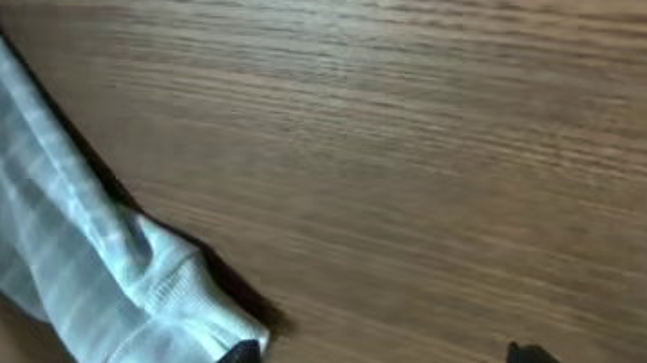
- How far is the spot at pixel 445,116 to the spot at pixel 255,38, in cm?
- 6 cm
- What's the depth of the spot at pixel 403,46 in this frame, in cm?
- 14 cm
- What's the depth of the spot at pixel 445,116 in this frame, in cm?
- 14 cm
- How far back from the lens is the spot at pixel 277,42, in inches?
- 6 in
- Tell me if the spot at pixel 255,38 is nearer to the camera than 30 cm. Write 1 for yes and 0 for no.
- 1
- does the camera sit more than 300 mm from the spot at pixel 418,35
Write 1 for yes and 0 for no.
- 0
